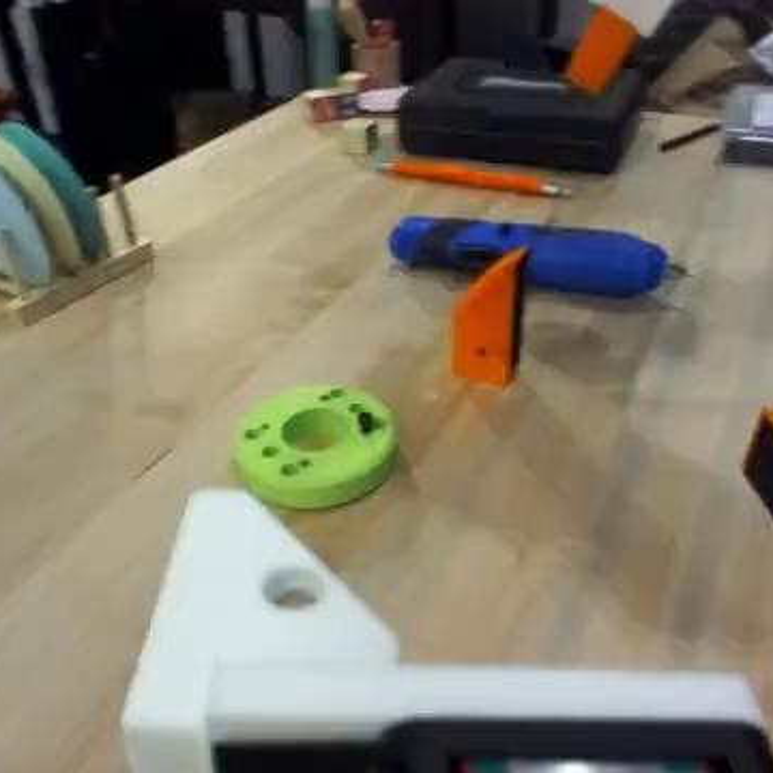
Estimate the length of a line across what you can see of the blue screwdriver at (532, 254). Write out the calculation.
Real size ≈ 4.4 cm
Edge pixels: (530, 283), (536, 224)
Apparent size = √((536 - 530)² + (283 - 224)²) = 59 px
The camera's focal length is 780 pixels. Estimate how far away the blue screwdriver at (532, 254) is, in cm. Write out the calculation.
Distance from the camera = focal length × real size / apparent size = 780 × 4.4 / 59 = 58.2 cm
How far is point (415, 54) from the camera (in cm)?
171.6
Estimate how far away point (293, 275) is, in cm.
62.3
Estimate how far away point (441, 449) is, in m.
0.444
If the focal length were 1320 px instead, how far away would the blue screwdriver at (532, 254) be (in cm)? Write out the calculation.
Distance from the camera = focal length × real size / apparent size = 1320 × 4.4 / 59 = 98.4 cm
